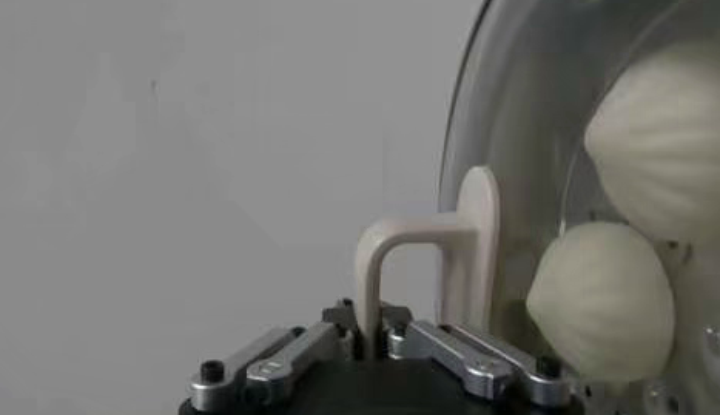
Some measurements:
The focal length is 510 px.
Give a pixel on any buns, and its distance along the optical axis in meters.
x=696, y=136, 0.17 metres
Quick one: depth of pixel x=142, y=369? In meters, please. Round it.
approximately 0.48 metres
Tell me how far into the scene pixel x=269, y=144 sits, measured from the camera. In meters, please. Round it.
approximately 0.47 metres
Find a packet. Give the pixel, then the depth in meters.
not found
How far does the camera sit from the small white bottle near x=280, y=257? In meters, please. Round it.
not in view
